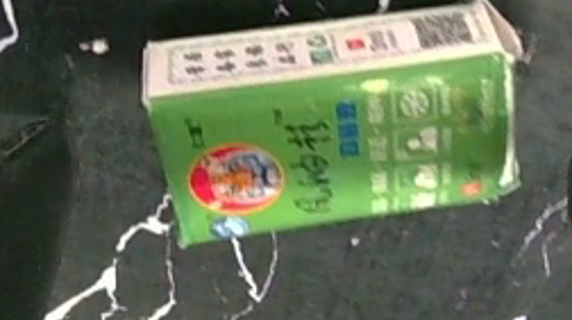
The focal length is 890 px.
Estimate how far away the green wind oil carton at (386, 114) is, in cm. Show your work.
Physical size ≈ 5.5 cm
Opposite edges: (159, 145), (512, 97)
Size in pixels = √((512 - 159)² + (145 - 97)²) = 356 px
Depth = focal length · physical size / size in pixels = 890 · 5.5 / 356 = 13.8 cm
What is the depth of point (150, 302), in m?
0.19
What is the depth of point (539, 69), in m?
0.16
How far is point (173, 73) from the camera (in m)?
0.14
